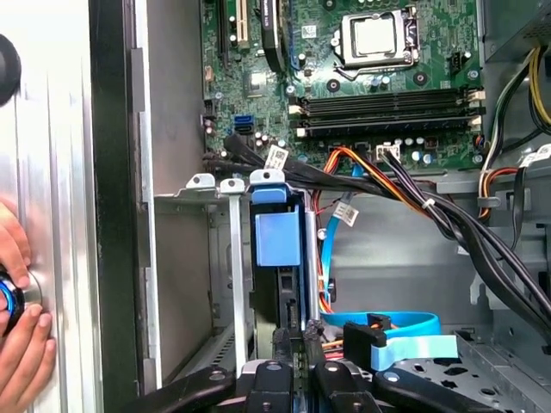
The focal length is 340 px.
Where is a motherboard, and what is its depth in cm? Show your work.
Location: (308, 77)
Endpoints: (204, 86), (481, 86)
Size in pixels = 481 - 204 = 277 px
Real size ~ 24.3 cm
Depth = focal length * real size / size in pixels = 340 * 24.3 / 277 = 29.8 cm
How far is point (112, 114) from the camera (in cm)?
16.1
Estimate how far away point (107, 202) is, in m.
0.16
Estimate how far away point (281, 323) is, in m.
0.17
